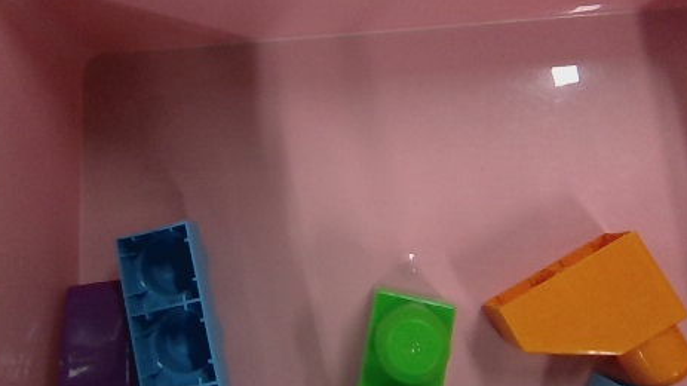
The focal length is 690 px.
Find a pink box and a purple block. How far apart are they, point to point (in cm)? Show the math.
Pink box: pixel (8, 205), depth ≈ 26.5 cm
Purple block: pixel (97, 374), depth ≈ 27.6 cm
Offset in the image plane ≈ 7.6 cm
Depth offset = 27.6 - 26.5 = 1.1 cm
Total distance = √(offset in the image plane² + depth offset²) = √(7.6² + 1.1²) = 7.7 cm
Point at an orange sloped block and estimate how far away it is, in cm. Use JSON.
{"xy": [588, 299], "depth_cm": 27.0}
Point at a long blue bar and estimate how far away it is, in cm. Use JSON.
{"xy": [178, 354], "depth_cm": 28.6}
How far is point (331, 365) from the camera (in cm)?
30.2
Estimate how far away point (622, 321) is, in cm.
26.7
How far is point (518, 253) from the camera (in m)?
0.306
